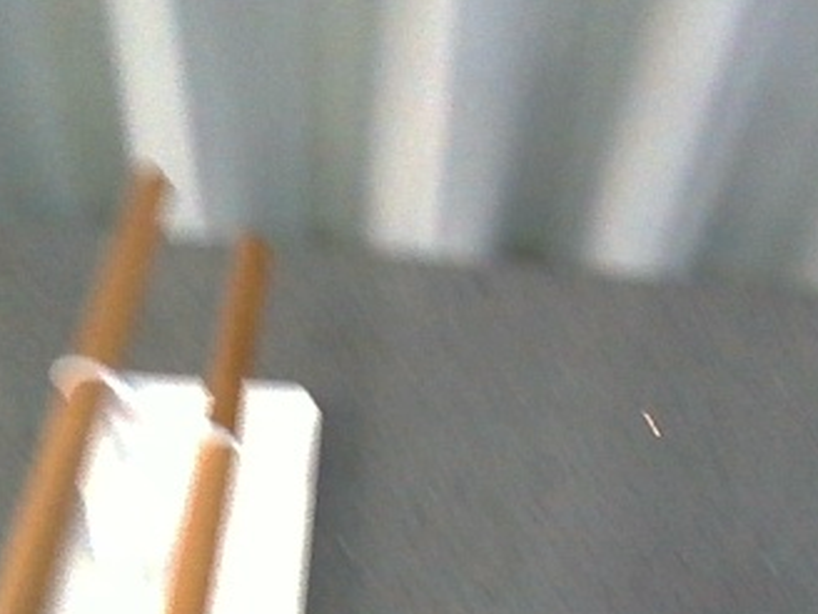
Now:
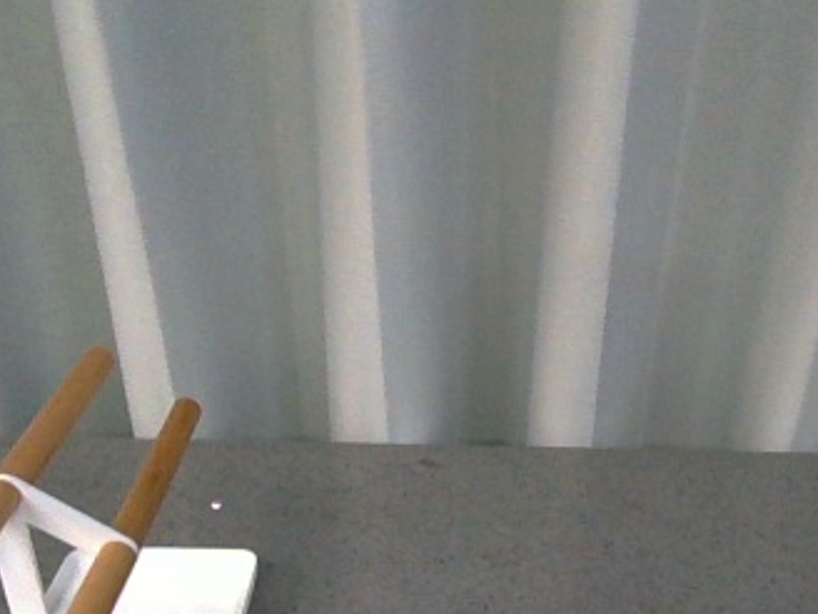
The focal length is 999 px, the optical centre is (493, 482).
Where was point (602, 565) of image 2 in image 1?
[675, 423]
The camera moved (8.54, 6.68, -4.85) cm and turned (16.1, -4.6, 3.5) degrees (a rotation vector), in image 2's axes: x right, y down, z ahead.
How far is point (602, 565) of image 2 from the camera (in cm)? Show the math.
In image 1: (675, 423)
Lens distortion: small
Corrected for the turn = (675, 423) rotated by (-16.1, 4.6, -3.5) degrees = (769, 695)
Disparity in x = 769 - 602 = 167 px
Pixels from centre = 769 - 493 = 276 px
Depth = (focal length · move right - pixels from centre · move ahead) / disparity = (999 · 8.54 - 276 · (-4.85)) / 167 = (8531.46 - (-1338.6)) / 167 = 9870.06 / 167 = 59.1 cm
